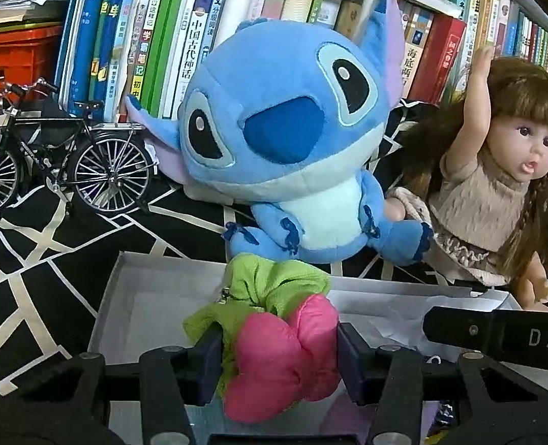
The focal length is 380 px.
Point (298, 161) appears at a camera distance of 226 mm.
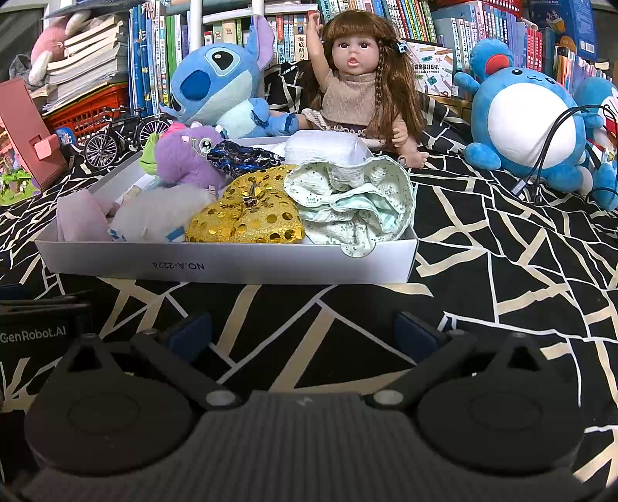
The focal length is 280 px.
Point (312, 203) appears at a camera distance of 173 mm.
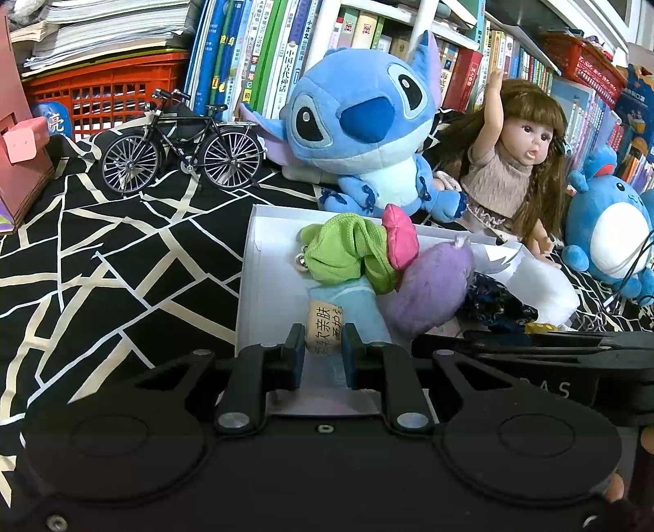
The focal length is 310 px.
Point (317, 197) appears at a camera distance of 339 mm.
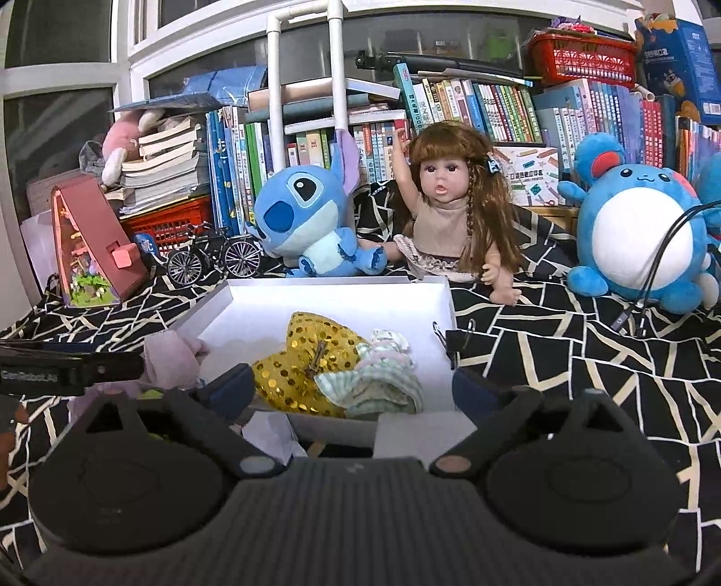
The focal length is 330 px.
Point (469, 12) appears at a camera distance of 531 mm.
